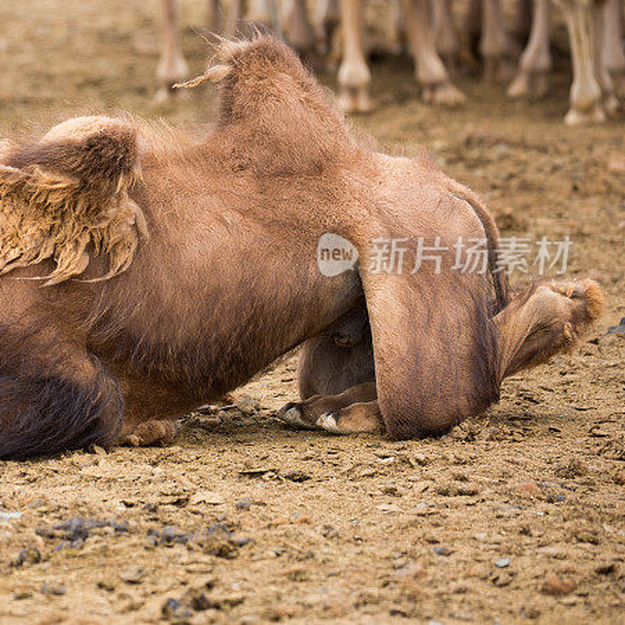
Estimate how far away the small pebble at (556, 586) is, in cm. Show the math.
Opposite edges: (543, 580), (575, 589)
True span ~ 8.5 cm
Span in pixels = sqrt((575 - 543)**2 + (589 - 580)**2) = 33 px
Focal length ~ 2700 px
Depth = focal length * true span / span in pixels = 2700 * 8.5 / 33 = 695.5 cm
